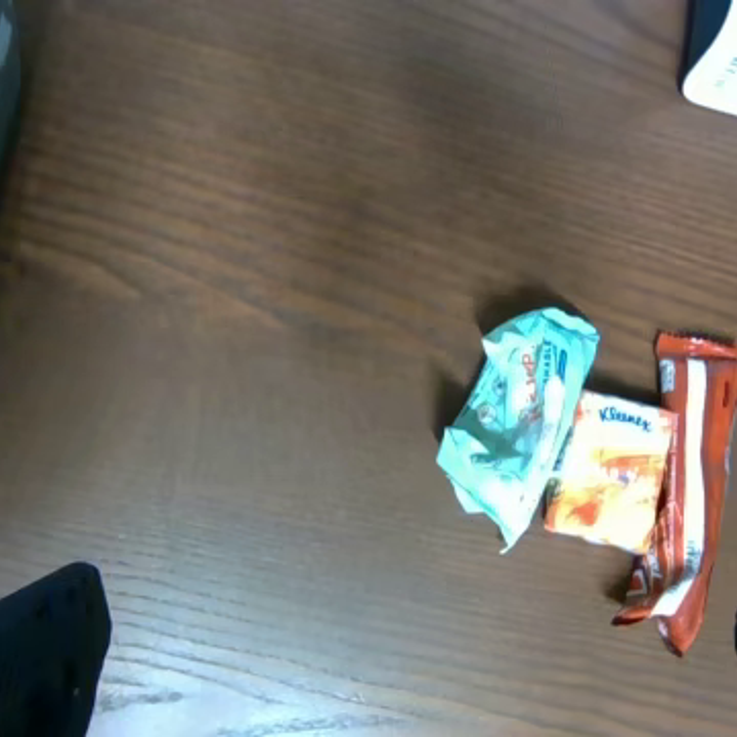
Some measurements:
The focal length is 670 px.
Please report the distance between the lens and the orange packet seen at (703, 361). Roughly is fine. 36 centimeters
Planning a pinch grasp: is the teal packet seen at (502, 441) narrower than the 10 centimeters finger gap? yes
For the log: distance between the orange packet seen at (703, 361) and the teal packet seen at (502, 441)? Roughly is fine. 13 centimeters
